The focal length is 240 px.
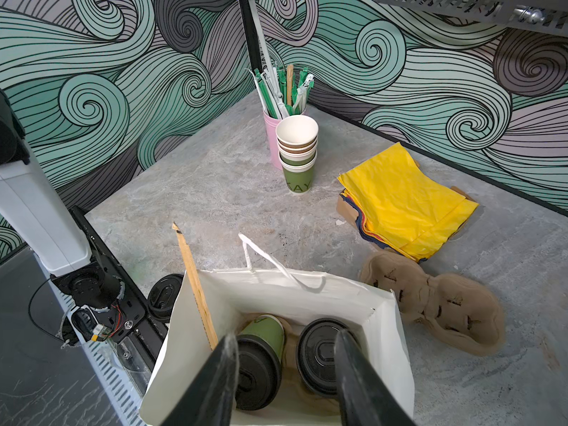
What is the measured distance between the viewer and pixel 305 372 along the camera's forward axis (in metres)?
0.320

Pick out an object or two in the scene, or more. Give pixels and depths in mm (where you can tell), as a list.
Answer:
- wooden stirrer (197, 294): 239 mm
- brown pulp carrier (442, 306): 433 mm
- white paper bag (296, 291)

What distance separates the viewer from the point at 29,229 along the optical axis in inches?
12.44

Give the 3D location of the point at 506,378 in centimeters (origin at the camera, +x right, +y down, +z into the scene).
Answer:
(36.8, 25.7, 40.3)

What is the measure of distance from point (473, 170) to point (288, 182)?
1.635ft

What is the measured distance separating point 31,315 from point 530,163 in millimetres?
1148

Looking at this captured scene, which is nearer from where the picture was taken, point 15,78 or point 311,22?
point 15,78

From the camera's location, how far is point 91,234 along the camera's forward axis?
0.606 meters

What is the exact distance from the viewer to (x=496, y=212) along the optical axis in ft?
1.867

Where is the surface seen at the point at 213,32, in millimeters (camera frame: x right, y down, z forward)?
(-221, -526, 736)

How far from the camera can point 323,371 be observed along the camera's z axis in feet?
1.037

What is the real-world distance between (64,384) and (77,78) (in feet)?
1.984

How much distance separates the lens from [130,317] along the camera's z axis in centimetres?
47.9

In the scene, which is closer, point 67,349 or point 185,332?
point 185,332

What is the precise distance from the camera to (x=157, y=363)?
0.214 metres

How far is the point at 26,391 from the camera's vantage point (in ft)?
1.418

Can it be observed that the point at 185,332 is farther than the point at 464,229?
No

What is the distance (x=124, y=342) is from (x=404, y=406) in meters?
0.497
